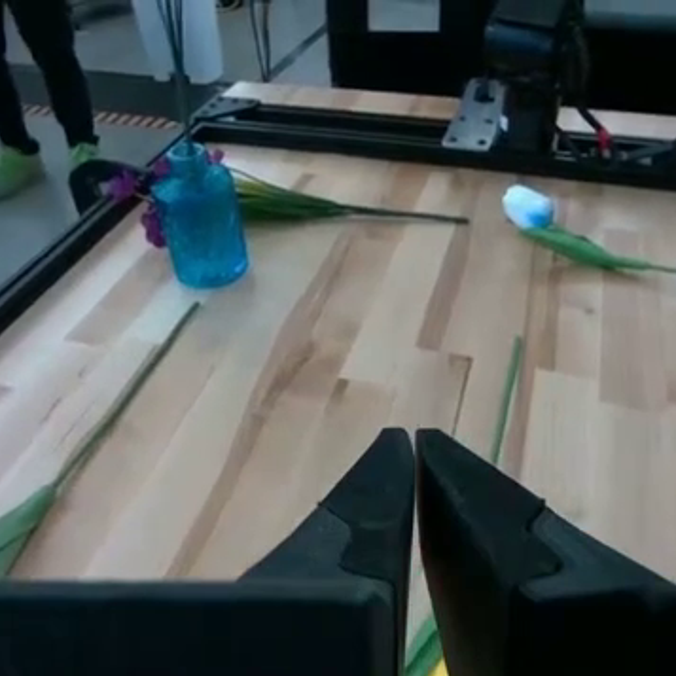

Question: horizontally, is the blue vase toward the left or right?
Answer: Left

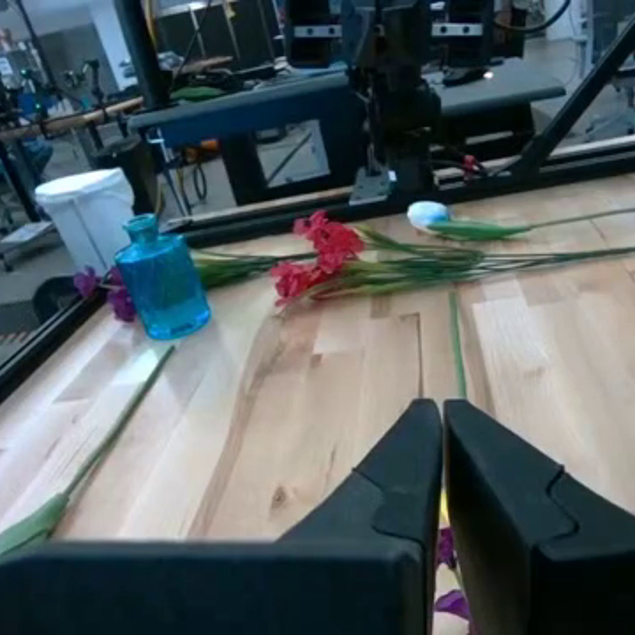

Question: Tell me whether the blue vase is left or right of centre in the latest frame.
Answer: Left

